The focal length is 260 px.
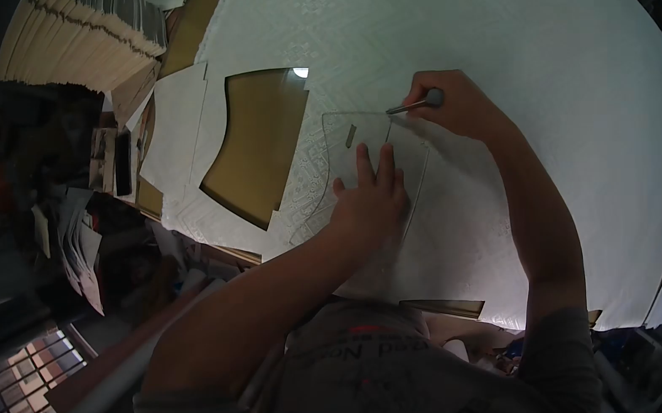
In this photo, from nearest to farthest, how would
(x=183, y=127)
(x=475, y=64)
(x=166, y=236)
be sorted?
(x=475, y=64) → (x=183, y=127) → (x=166, y=236)

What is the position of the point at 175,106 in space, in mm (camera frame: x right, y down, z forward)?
(-324, -204, 437)

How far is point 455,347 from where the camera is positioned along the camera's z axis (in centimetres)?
126.8

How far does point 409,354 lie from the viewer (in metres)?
0.283

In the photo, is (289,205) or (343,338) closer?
(343,338)

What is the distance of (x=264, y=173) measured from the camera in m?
0.420

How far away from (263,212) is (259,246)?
2.48 inches

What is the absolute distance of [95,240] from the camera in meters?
0.793

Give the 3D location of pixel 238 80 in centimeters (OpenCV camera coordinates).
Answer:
(-16.8, -22.8, 40.8)

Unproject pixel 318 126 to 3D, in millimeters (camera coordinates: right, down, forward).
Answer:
(-19, -125, 393)

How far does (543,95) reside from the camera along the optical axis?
0.315m

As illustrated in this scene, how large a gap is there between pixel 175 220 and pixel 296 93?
0.350 meters

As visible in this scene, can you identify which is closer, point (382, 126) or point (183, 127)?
point (382, 126)

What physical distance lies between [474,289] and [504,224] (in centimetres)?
12.2

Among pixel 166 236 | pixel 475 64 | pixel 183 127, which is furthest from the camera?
pixel 166 236

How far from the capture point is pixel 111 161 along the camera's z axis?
1.672 ft

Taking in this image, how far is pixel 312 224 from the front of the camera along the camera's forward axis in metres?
0.417

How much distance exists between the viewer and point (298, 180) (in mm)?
410

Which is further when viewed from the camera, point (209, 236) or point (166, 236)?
point (166, 236)

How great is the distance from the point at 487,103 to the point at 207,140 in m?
0.455

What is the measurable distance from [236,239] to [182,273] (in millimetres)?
1484

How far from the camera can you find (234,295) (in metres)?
0.228

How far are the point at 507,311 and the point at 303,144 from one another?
0.479 meters
